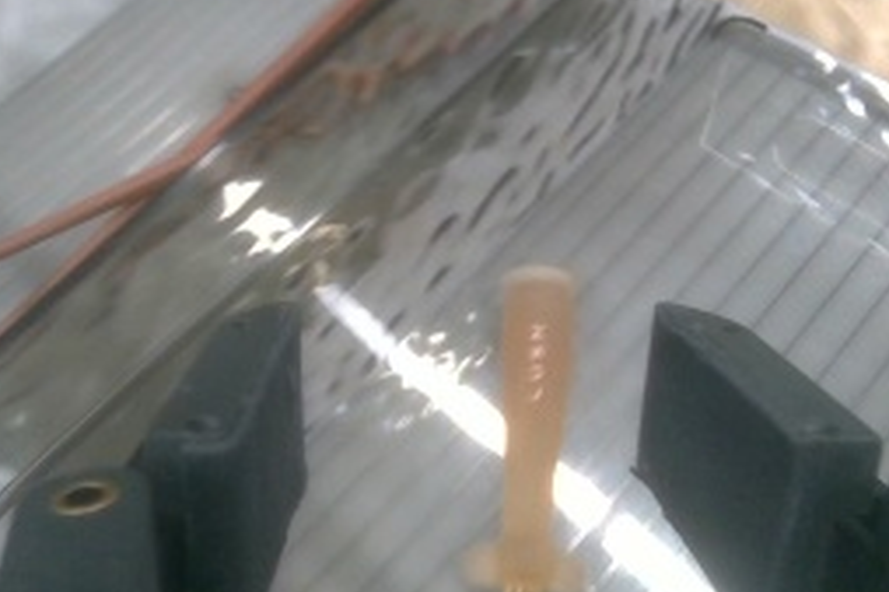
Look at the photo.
### longest dimension the pale beige plastic utensil handle near 537,352
[cm]
7.7

### Hey, how wide's the pale beige plastic utensil handle near 537,352, in cm?
1.5

### What depth does the camera see the pale beige plastic utensil handle near 537,352 at, in cm?
19.0

